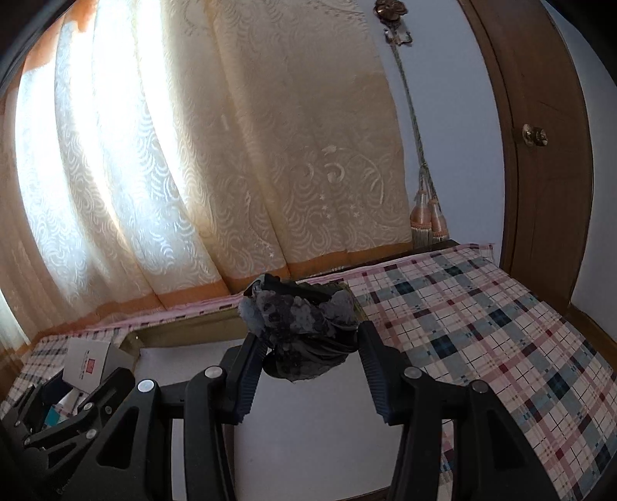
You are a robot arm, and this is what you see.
The camera is separated from point (252,431) by 15.3 cm.
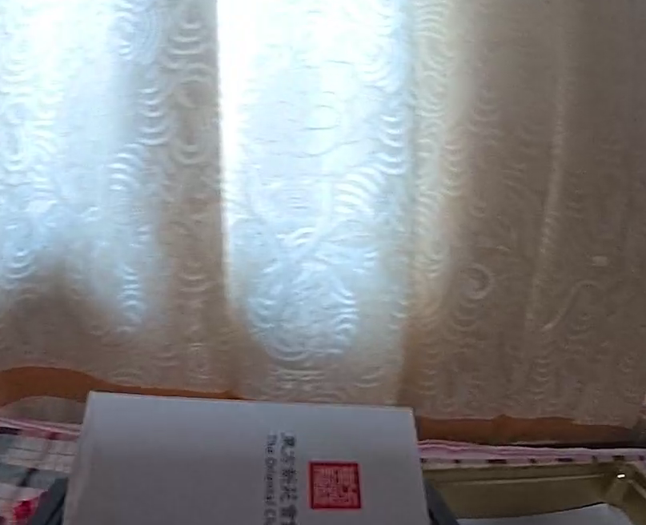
The camera is separated from point (577,34) by 34.7 cm.
